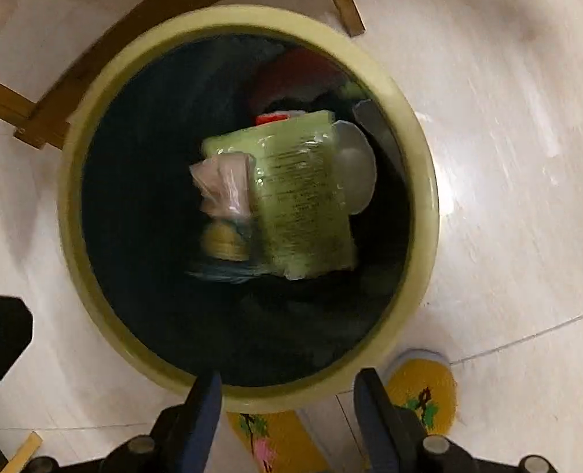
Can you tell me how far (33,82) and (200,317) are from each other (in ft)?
2.009

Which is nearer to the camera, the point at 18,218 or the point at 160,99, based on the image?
the point at 160,99

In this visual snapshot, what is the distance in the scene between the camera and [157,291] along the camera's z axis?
0.273 metres

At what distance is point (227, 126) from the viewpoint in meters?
0.328

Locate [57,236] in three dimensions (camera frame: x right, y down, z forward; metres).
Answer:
(-0.419, -0.013, 0.540)

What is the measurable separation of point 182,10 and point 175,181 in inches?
6.61

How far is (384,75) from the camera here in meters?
0.146

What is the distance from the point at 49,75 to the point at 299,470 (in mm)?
786

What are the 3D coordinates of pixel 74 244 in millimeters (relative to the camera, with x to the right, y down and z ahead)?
(-150, 1, 214)

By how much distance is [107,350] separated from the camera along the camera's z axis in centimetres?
55.4

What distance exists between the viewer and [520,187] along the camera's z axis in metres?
0.346

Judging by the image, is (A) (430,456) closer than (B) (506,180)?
Yes

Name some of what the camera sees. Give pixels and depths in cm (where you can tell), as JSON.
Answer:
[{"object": "wrapper", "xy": [306, 198], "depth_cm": 30.9}, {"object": "carton", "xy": [224, 187]}, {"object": "bin", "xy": [425, 209], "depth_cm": 15.0}]

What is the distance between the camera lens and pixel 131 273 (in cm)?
25.7

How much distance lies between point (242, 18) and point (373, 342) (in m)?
0.178

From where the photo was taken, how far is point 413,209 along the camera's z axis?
15.4cm

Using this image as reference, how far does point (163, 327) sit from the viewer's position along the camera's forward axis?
251 millimetres

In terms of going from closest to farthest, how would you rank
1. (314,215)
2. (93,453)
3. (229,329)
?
(229,329)
(314,215)
(93,453)
